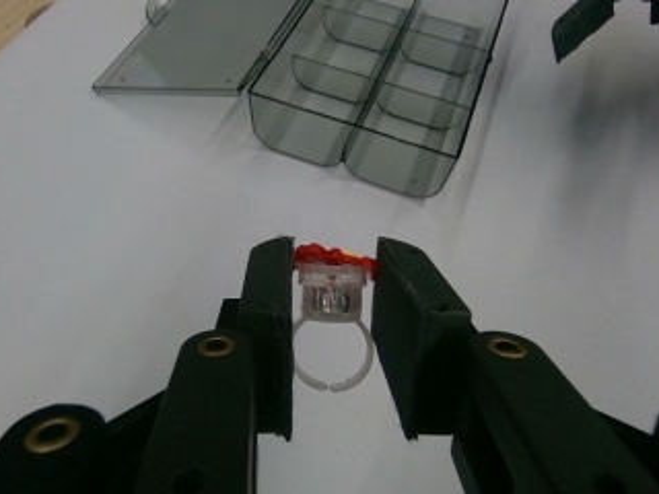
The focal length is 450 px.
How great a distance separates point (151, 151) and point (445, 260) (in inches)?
7.70

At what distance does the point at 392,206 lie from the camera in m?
0.277

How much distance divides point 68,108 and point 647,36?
44.3 cm

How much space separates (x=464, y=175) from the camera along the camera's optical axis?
0.960ft

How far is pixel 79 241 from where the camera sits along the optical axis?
0.811 feet

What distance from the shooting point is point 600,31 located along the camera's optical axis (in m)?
0.370

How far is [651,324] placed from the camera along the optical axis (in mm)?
256

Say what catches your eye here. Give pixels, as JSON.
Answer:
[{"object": "toy ring", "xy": [332, 309]}]

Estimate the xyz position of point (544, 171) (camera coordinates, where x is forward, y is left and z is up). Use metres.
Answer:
(0.300, -0.138, 0.049)

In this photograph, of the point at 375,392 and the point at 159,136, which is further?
the point at 159,136

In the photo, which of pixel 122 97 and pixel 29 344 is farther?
pixel 122 97

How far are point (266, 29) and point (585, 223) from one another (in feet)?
0.860

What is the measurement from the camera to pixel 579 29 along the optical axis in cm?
26.3

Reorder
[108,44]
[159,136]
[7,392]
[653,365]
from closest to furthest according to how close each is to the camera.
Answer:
[7,392]
[653,365]
[159,136]
[108,44]

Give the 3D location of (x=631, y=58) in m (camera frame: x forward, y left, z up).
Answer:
(0.358, -0.229, 0.144)

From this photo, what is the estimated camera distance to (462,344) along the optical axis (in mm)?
78

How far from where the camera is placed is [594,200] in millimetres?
292

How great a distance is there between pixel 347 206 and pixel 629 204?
0.177 m
